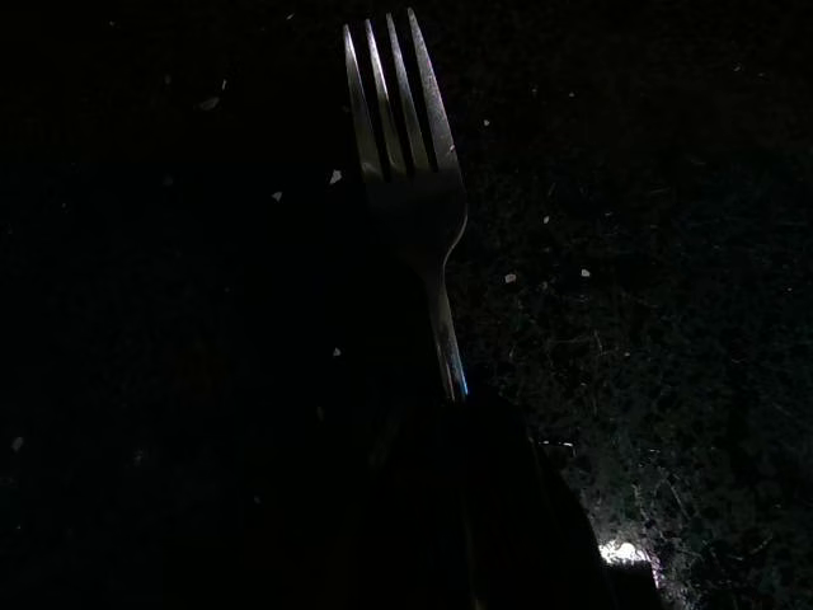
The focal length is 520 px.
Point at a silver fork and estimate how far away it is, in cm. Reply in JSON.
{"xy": [419, 203], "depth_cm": 12.0}
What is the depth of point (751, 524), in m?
0.129
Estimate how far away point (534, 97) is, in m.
0.153
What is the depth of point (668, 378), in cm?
13.6
